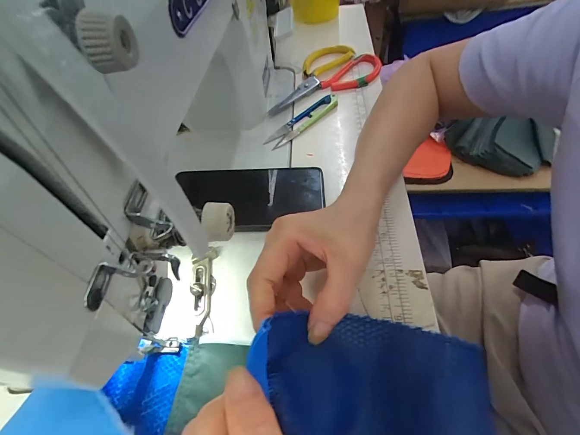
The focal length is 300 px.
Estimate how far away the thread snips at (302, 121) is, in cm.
39.5
